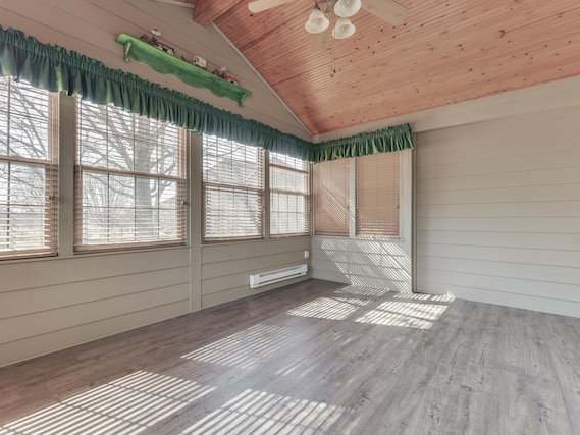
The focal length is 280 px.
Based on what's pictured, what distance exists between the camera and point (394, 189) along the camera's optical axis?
4.51m

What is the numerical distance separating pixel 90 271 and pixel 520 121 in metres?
5.18

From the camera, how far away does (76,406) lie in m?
1.74

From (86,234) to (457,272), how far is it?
462cm

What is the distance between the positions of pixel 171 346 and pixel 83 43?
9.38 ft

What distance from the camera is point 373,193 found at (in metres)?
4.75

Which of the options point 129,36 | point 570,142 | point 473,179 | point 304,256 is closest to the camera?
point 129,36

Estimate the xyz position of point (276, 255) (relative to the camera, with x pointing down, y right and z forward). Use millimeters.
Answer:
(614, -220, 4611)

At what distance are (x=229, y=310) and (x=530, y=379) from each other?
2886 millimetres

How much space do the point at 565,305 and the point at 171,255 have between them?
15.2 ft

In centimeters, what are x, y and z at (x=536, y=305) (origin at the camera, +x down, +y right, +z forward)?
(109, 305, 356)

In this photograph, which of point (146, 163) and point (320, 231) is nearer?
point (146, 163)

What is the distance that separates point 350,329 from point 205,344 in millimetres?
1453

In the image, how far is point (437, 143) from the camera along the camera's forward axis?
428cm

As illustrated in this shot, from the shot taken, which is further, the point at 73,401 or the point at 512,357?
the point at 512,357

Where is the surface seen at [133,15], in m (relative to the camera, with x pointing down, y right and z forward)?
(-2.08, -1.62, 2.91)

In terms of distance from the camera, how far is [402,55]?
136 inches

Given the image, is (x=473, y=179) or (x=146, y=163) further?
(x=473, y=179)

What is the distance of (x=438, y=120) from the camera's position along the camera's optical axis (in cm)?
416

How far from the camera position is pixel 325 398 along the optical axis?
1.84 meters

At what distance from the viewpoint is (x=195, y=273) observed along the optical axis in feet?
11.4

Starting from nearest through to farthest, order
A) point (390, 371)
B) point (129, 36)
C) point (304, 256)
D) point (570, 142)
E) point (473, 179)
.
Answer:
1. point (390, 371)
2. point (129, 36)
3. point (570, 142)
4. point (473, 179)
5. point (304, 256)

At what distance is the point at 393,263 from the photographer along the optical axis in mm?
4495
